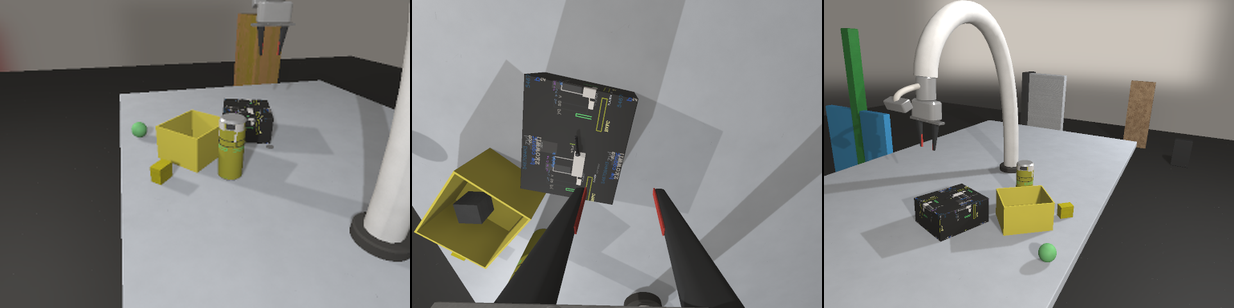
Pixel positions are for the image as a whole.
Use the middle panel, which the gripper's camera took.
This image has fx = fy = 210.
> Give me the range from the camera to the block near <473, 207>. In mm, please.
338 millimeters.
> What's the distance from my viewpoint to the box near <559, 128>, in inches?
10.0 inches.
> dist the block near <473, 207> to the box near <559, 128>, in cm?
21.8 centimeters.
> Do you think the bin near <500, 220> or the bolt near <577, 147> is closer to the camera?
The bolt.
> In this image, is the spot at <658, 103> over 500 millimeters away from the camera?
No.
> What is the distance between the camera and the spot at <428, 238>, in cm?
31.1 centimeters.
